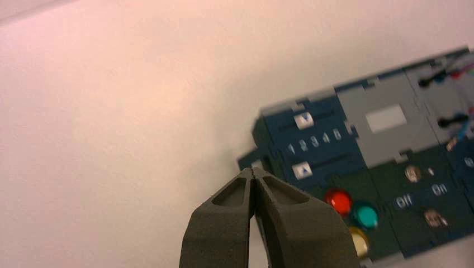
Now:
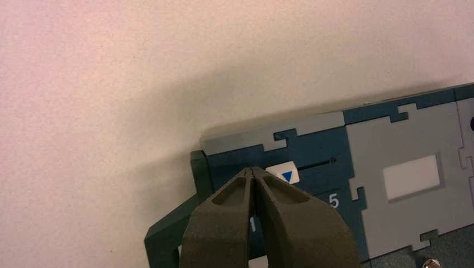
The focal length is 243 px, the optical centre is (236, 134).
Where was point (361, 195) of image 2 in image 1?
[354, 130]
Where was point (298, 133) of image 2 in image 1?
[310, 101]
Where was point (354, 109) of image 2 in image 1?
[340, 85]
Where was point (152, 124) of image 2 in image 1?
[227, 120]
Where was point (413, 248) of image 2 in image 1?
[397, 162]
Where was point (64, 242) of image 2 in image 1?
[184, 193]
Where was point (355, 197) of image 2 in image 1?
[350, 132]
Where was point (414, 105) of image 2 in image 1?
[377, 78]
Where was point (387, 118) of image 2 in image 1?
[361, 87]
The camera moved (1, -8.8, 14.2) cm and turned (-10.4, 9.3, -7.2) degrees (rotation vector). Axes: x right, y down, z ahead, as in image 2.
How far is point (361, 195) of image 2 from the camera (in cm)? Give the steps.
Match in image 1: (354, 130)
Lens distortion: small
With the camera's turn undone = (354, 130) rotated by (10.4, -9.3, 7.2) degrees = (312, 99)
Parallax in y = 99 - 195 = -96 px
Pixels from centre = 99 - 134 = -35 px
Depth = (focal length * move down - pixels from centre * move ahead) / parallax = (243 * (-8.8) - (-35) * 14.2) / (-96) = (-2138.4 - (-497)) / (-96) = -1641.4 / (-96) = 17.1 cm
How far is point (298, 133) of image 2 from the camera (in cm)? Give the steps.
Match in image 1: (310, 101)
Lens distortion: small
With the camera's turn undone = (310, 101) rotated by (10.4, -9.3, 7.2) degrees = (277, 64)
Parallax in y = 64 - 133 = -69 px
Pixels from centre = 64 - 134 = -70 px
Depth = (focal length * move down - pixels from centre * move ahead) / parallax = (243 * (-8.8) - (-70) * 14.2) / (-69) = (-2138.4 - (-994)) / (-69) = -1144.4 / (-69) = 16.6 cm
